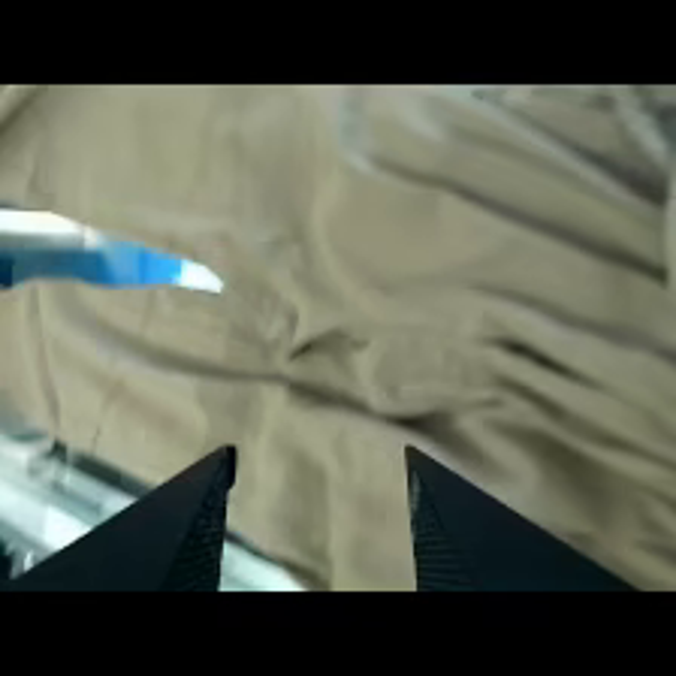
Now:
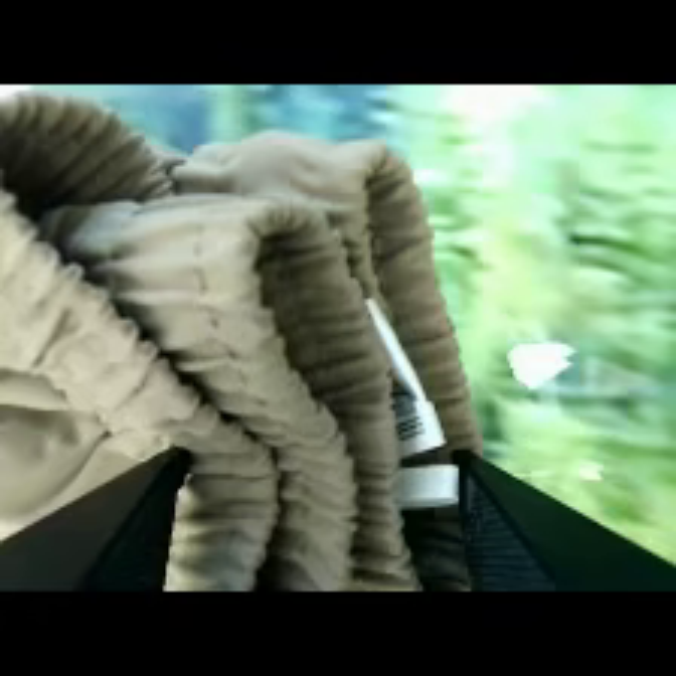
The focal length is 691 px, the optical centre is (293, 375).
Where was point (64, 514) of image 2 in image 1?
on the gripper
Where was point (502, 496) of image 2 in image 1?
on the gripper
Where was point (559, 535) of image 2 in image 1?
on the gripper
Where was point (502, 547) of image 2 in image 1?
on the gripper
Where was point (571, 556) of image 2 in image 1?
on the gripper
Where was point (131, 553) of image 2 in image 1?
on the gripper
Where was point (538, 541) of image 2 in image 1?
on the gripper
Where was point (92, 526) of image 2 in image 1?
on the gripper
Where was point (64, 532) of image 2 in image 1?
on the gripper
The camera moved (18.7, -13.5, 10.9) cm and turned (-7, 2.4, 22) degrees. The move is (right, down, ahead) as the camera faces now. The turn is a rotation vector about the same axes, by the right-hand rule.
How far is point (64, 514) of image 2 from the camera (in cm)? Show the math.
In image 1: it moves with the camera, so can't triangulate
Depth: about 12.5 cm
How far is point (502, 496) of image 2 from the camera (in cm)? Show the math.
In image 1: it moves with the camera, so can't triangulate
Depth: about 13.7 cm
